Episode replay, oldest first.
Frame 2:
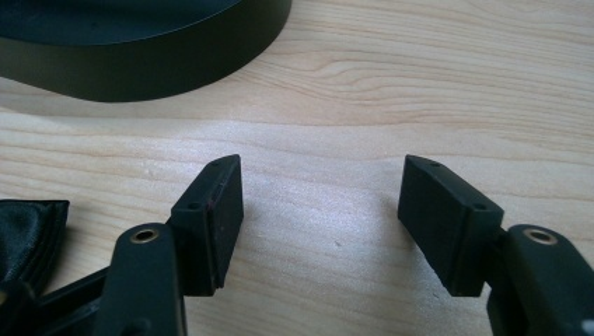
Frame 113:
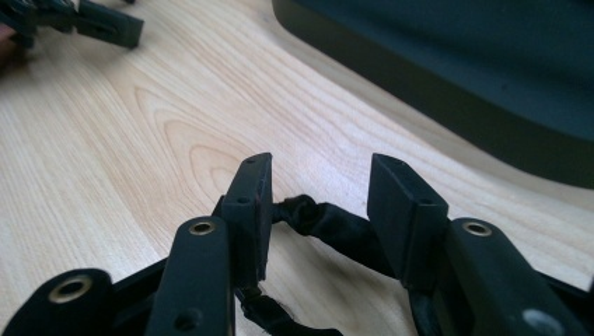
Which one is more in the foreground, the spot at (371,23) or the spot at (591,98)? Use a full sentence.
Depth-wise, of the spot at (371,23) and the spot at (591,98), the nearer is the spot at (591,98).

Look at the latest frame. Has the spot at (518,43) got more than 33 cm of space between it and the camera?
no

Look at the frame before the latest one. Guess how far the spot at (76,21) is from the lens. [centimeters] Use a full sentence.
The spot at (76,21) is at a depth of 15.6 cm.

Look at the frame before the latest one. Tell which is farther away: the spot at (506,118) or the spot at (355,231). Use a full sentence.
Of the spot at (506,118) and the spot at (355,231), the one with the larger depth is the spot at (506,118).

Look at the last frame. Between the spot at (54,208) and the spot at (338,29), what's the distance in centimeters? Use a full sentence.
Measured in 3D, the distance from the spot at (54,208) to the spot at (338,29) is 18.6 cm.

